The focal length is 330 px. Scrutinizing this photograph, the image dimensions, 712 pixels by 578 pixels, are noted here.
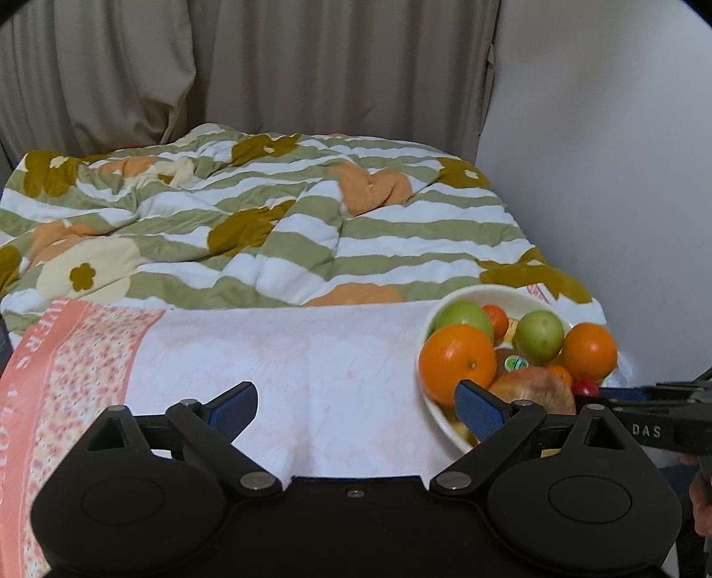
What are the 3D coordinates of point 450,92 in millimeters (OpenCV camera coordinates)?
(383, -895, 1115)

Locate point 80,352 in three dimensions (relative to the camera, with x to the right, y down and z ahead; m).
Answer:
(-0.288, 0.044, 0.255)

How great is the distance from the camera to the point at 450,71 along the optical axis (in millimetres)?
1039

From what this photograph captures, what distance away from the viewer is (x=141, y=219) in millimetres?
710

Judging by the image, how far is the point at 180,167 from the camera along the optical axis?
834 mm

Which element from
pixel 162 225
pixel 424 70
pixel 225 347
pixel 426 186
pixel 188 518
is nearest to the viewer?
pixel 188 518

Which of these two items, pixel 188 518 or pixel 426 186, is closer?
pixel 188 518

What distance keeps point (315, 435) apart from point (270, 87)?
1.276 m

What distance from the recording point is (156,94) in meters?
0.819

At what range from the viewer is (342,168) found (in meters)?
0.826

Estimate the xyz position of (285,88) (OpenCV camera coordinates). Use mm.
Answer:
(-272, -851, 1050)

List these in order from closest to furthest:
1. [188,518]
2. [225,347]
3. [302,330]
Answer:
[188,518] → [225,347] → [302,330]

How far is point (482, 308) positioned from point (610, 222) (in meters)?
0.669

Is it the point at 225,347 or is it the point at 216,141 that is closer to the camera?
the point at 225,347

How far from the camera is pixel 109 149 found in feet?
3.026

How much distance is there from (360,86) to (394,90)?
14.0cm

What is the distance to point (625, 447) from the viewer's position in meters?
0.064

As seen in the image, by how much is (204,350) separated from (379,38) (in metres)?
1.238

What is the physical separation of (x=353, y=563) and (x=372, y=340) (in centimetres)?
27.0

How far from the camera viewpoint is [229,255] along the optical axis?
642 millimetres

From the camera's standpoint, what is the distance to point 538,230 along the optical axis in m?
0.930

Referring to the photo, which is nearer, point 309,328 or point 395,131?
point 309,328

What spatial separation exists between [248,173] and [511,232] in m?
0.724
